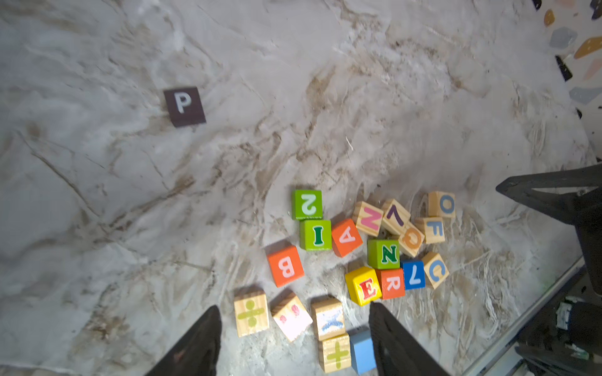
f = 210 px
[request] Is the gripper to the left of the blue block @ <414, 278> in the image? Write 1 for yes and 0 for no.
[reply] 1
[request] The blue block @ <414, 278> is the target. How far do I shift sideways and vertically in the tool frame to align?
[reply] right: 138 millimetres, then down: 105 millimetres
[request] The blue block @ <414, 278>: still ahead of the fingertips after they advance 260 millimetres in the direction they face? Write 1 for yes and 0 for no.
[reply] 0
